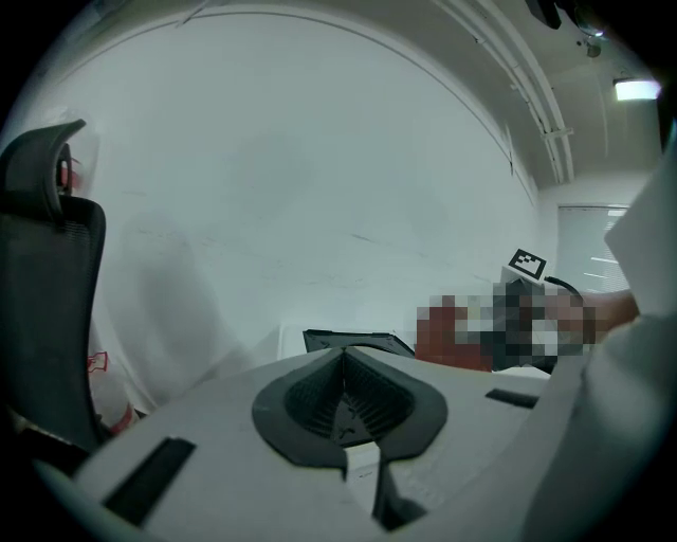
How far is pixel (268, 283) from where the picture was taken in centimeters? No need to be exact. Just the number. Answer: 44
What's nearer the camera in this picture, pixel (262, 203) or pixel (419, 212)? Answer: pixel (262, 203)
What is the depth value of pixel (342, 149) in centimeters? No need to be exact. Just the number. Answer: 43
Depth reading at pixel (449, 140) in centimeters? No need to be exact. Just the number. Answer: 56
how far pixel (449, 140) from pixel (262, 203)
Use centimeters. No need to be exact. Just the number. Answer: 88
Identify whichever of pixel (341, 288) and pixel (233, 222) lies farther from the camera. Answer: pixel (341, 288)
